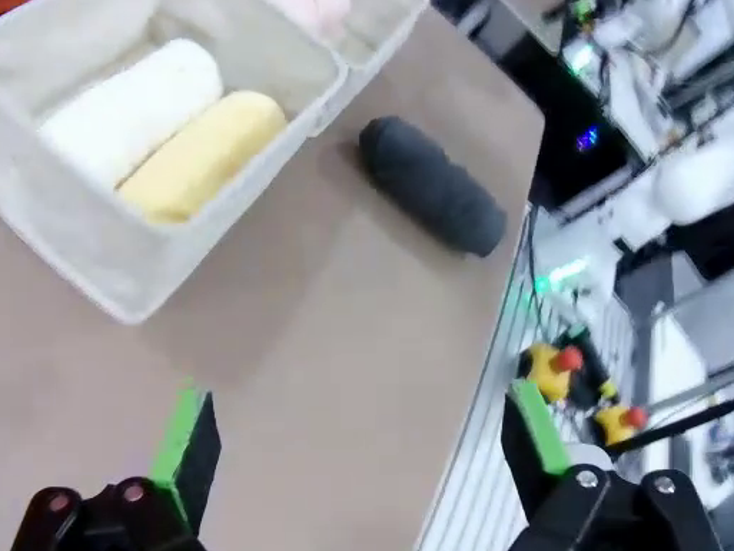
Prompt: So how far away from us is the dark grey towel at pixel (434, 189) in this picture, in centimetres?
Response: 58.9 cm

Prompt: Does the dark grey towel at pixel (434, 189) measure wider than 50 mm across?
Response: Yes

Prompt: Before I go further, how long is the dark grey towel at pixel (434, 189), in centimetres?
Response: 21.0 cm

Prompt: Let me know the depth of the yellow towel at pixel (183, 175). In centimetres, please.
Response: 39.1 cm

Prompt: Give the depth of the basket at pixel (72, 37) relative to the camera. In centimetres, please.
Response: 38.2 cm

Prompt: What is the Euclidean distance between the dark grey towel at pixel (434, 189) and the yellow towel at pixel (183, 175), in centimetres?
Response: 30.1 cm

